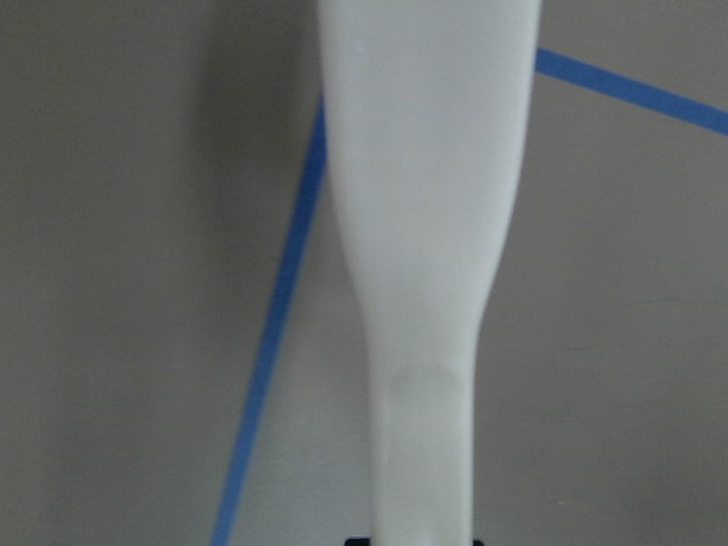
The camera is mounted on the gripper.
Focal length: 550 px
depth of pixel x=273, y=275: 27.7 centimeters
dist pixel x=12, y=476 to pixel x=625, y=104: 37.5 centimeters
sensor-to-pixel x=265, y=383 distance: 29.7 centimeters
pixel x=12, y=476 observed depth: 30.3 centimeters
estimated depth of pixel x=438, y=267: 15.1 centimeters
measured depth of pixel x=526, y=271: 28.8 centimeters
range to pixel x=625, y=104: 26.3 centimeters
